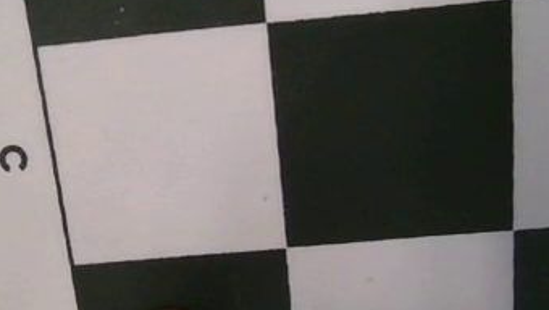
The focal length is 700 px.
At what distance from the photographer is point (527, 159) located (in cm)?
11.5

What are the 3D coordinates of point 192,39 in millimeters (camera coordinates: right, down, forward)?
(-13, -18, 107)

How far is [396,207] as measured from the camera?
0.12m

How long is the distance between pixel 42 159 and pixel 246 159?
0.03 meters

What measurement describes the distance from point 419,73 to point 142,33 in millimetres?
43

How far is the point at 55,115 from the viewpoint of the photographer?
0.11m

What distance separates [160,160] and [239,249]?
2.0 centimetres

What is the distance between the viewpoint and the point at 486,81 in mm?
112

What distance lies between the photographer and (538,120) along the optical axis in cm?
11.4

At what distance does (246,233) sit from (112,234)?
2.3 cm

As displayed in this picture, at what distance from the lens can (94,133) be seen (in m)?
0.11

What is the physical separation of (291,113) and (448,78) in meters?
0.03

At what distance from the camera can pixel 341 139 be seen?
4.43 inches

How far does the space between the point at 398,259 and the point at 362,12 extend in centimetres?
4.1

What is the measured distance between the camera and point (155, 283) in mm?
117

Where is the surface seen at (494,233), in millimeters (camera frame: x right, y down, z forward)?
(35, 13, 118)

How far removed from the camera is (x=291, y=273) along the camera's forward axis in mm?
118

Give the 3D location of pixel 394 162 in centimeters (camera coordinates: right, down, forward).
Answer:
(1.9, 0.1, 11.4)
